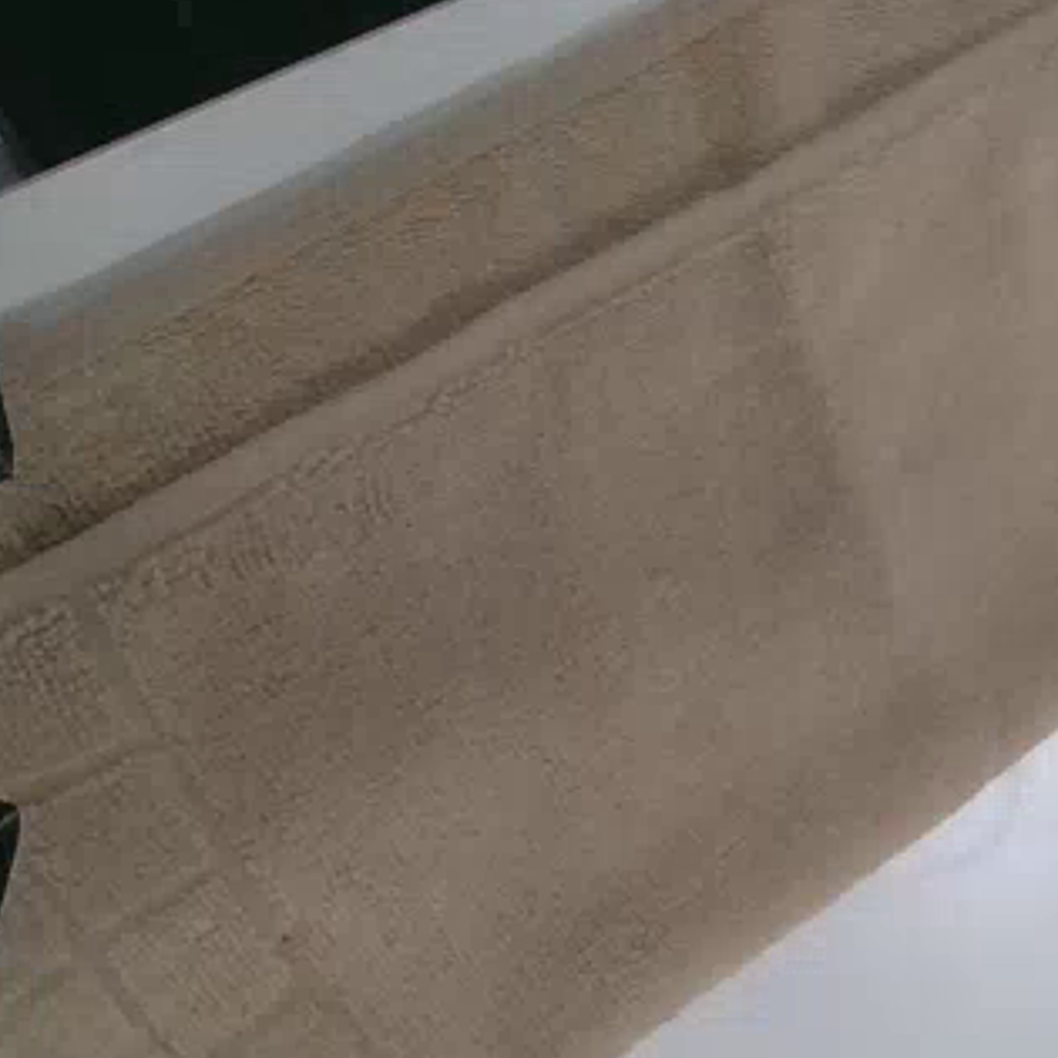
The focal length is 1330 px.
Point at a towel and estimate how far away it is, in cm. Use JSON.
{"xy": [532, 552], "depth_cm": 24.8}
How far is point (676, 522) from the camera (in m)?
0.258
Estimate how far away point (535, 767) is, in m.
0.256
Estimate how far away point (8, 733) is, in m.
0.218
